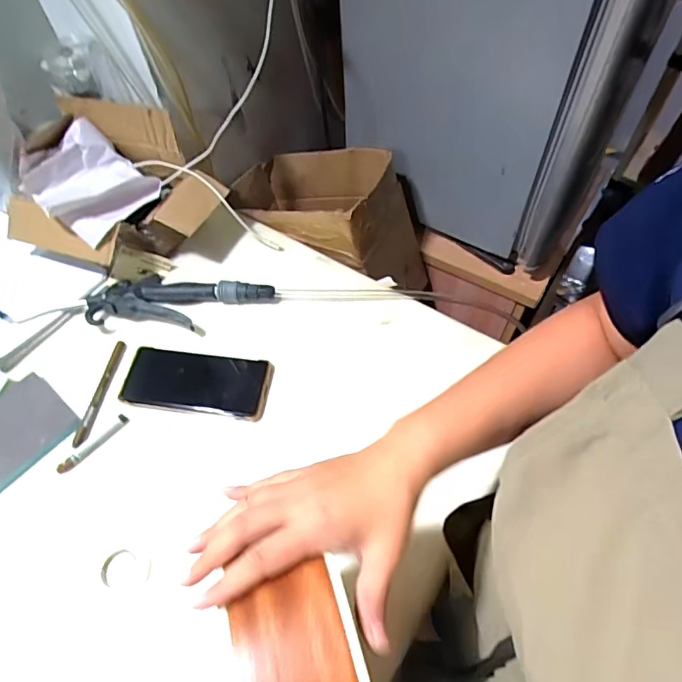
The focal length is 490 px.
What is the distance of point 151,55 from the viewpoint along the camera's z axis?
1.907ft

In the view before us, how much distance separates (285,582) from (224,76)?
706 millimetres

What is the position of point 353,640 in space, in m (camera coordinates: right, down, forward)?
(0.007, 0.158, 0.256)

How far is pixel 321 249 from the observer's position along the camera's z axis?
704mm

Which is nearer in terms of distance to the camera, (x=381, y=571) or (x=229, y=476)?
(x=381, y=571)

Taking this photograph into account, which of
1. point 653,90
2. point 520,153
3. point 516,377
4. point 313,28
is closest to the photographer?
point 516,377

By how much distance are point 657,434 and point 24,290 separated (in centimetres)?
77.0

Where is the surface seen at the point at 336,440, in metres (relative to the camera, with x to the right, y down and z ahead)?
(-0.005, 0.108, 0.529)

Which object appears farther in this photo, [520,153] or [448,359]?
[520,153]

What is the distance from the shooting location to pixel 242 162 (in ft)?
2.75

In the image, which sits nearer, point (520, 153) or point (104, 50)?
point (104, 50)

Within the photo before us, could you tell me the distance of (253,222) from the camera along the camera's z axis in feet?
2.37

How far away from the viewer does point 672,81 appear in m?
1.20

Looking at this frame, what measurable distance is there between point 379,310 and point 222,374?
20.6 centimetres

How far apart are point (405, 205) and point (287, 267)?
252 mm

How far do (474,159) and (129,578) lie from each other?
912mm

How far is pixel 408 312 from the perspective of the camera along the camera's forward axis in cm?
60.9

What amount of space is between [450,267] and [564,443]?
0.66m

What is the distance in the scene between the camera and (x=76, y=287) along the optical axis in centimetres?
67.1

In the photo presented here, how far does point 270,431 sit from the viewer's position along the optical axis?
1.750ft

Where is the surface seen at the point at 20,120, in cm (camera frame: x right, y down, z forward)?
(-46.8, -32.2, 71.0)

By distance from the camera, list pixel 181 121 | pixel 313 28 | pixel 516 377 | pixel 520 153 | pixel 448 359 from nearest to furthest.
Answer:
pixel 516 377
pixel 448 359
pixel 181 121
pixel 313 28
pixel 520 153

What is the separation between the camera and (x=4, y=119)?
629 millimetres
